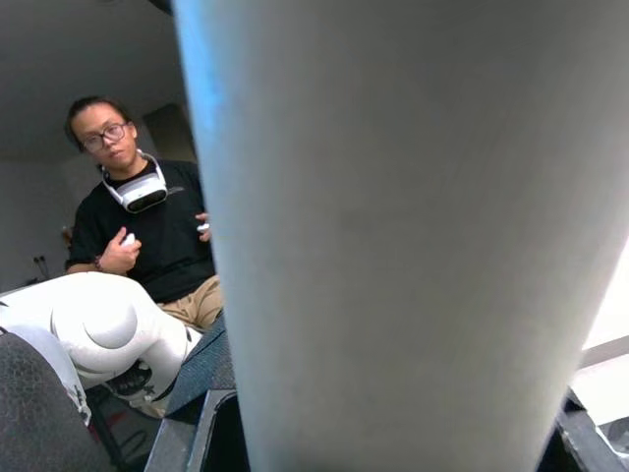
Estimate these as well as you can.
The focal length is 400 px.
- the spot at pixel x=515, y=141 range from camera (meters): 0.04
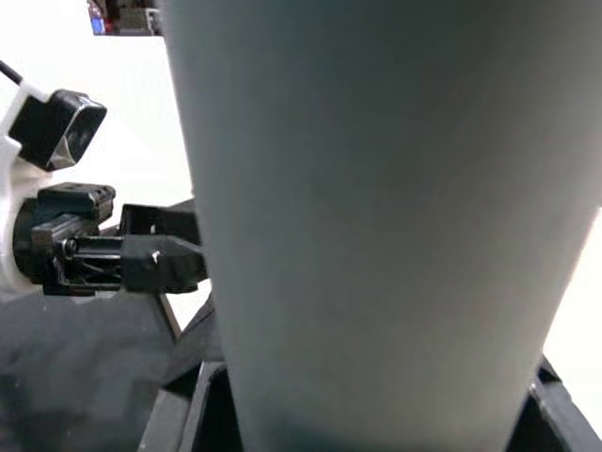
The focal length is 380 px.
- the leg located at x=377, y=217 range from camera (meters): 0.04
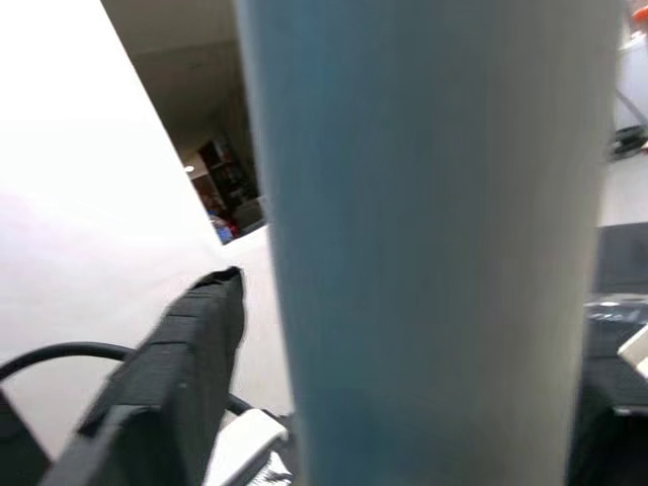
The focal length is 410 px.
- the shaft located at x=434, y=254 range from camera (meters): 0.05
